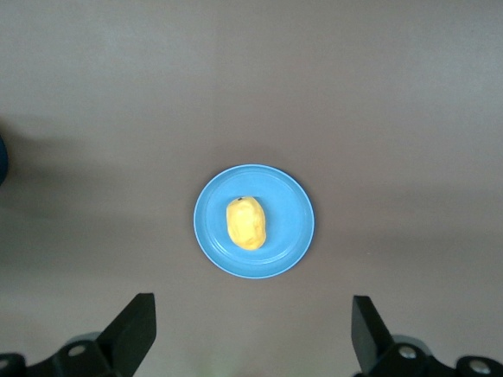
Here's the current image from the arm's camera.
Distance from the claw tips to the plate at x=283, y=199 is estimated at 0.40 metres.
